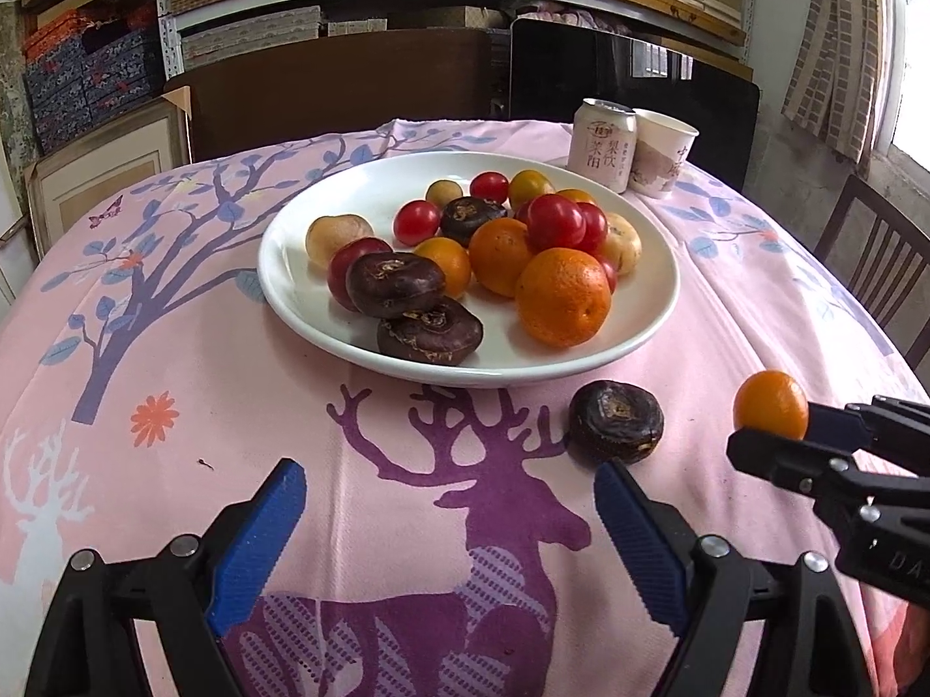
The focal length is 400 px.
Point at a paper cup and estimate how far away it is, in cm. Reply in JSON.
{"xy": [662, 138], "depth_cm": 30.6}
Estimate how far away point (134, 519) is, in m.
0.128
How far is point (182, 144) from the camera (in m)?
0.764
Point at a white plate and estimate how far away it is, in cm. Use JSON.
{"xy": [376, 188], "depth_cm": 29.7}
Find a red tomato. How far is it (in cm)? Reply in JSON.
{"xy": [488, 185], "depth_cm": 28.5}
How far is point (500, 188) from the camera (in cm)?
28.4
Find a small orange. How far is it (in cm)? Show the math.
Location: (561, 291)
Edge pixels: (550, 248), (575, 345)
Apparent size = √((575 − 550)² + (345 − 248)²) = 100 px
Actual size ≈ 4.5 cm
Depth = focal length × actual size ÷ apparent size = 400 × 4.5 ÷ 100 = 18.0 cm
